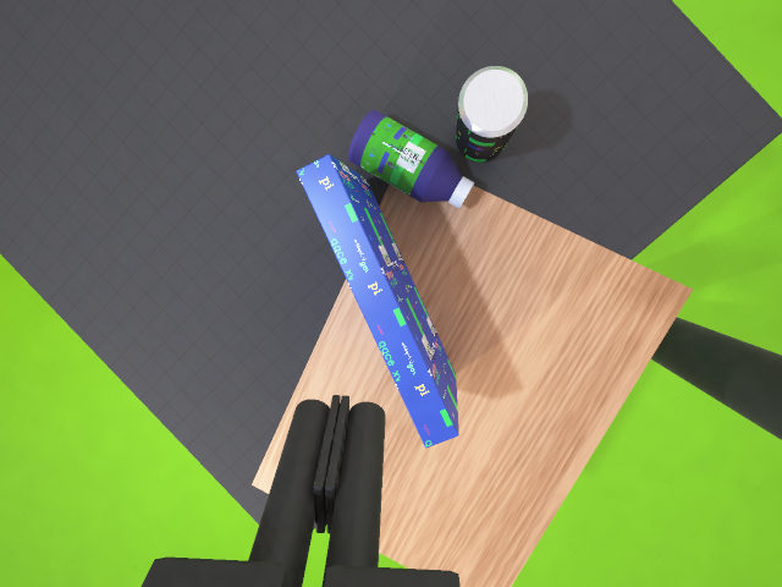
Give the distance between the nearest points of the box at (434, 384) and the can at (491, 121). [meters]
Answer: 0.10
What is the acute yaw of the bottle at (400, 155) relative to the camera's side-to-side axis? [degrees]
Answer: 30
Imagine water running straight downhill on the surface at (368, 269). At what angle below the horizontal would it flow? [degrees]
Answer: 0
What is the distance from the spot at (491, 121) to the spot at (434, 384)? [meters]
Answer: 0.21
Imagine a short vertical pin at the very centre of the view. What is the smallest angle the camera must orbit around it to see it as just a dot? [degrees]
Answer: 11
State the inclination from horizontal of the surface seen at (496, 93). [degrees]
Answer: 0
